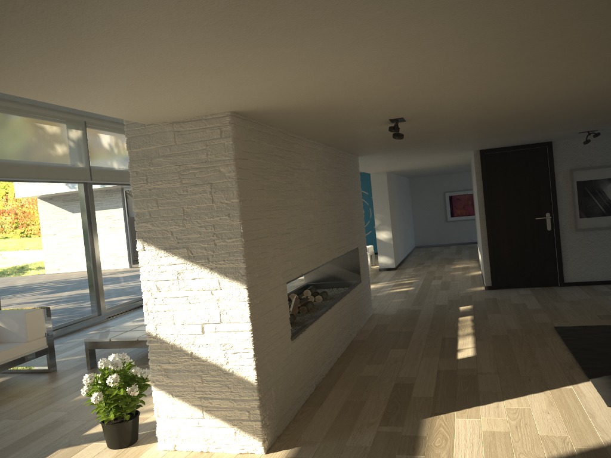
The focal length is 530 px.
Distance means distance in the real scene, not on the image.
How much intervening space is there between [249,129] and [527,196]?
5.22 m

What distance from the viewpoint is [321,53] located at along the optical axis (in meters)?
2.03

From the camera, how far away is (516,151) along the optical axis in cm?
721

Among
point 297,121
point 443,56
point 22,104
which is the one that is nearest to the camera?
point 443,56

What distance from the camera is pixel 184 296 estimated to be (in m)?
3.10

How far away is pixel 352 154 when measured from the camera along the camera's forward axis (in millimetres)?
6195

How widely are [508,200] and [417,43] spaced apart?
578cm

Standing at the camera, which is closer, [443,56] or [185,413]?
[443,56]

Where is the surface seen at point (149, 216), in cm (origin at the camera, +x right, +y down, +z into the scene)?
(-92, -4, 314)

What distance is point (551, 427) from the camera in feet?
9.83

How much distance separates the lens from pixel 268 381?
3.15 metres

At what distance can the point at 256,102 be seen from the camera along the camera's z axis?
9.15 ft

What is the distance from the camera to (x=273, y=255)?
11.2 feet

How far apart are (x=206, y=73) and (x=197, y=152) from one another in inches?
37.0

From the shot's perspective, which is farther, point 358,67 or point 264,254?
point 264,254

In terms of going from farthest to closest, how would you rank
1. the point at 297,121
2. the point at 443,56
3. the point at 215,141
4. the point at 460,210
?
the point at 460,210, the point at 297,121, the point at 215,141, the point at 443,56

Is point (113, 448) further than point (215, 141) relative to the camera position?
Yes

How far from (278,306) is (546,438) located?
5.59 feet

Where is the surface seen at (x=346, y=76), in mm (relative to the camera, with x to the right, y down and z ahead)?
(187, -667, 2423)

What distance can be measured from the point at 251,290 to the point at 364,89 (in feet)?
4.17

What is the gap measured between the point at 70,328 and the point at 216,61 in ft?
20.6

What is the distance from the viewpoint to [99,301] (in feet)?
25.6

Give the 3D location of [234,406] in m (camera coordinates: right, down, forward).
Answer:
(-0.41, 1.06, 3.04)
